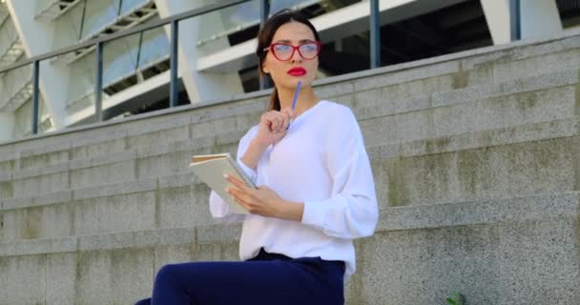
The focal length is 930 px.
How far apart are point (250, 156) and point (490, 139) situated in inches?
76.8

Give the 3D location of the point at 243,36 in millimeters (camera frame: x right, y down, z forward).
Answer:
(-638, -1599, 12766)

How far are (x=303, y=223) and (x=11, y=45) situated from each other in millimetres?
26809

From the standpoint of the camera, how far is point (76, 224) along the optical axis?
640 centimetres

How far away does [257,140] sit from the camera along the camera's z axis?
108 inches

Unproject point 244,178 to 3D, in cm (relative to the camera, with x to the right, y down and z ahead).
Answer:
(-12, 7, 255)

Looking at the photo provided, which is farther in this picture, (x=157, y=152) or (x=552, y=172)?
(x=157, y=152)

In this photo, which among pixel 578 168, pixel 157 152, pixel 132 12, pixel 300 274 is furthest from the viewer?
pixel 132 12

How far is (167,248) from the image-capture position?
15.9ft

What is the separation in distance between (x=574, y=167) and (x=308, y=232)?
6.30 ft

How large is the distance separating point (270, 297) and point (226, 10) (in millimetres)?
8223

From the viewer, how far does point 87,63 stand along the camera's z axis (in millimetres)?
11812

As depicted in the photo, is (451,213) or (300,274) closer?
(300,274)

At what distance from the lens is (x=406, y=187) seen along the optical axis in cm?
465

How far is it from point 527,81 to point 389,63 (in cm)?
380

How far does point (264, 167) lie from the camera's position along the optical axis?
2.77m

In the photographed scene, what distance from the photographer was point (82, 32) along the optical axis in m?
23.7

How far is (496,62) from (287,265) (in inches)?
165

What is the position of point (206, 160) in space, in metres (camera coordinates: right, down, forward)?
(-0.23, 0.02, 2.55)

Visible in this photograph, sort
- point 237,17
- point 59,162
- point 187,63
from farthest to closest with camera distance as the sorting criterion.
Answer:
point 187,63 → point 237,17 → point 59,162

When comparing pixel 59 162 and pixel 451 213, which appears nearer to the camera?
pixel 451 213

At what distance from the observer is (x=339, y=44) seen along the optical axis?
1248cm

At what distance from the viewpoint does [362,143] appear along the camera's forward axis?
265 centimetres
